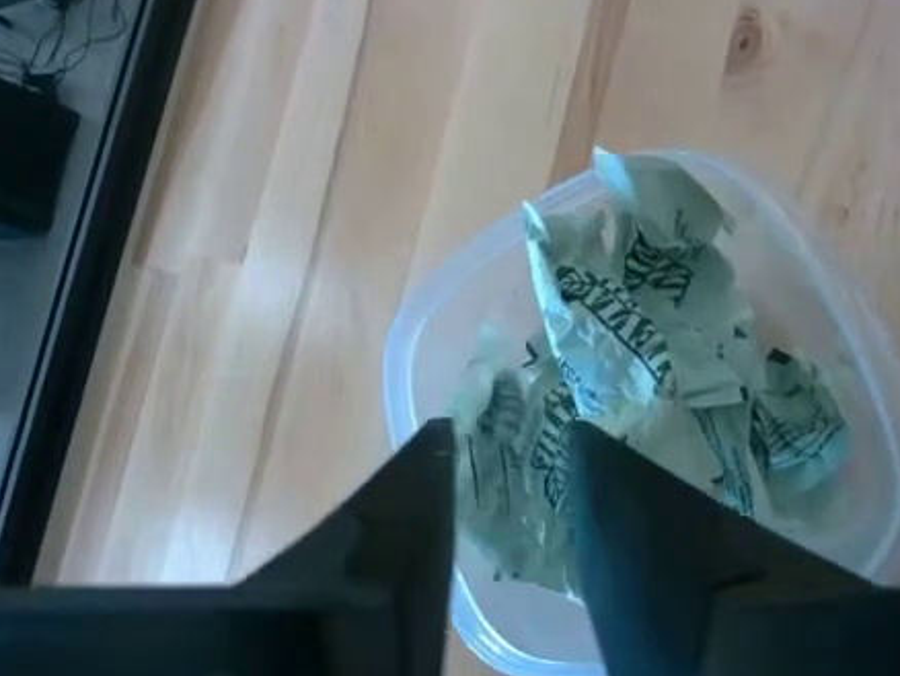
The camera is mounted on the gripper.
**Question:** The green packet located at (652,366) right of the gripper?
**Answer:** Yes

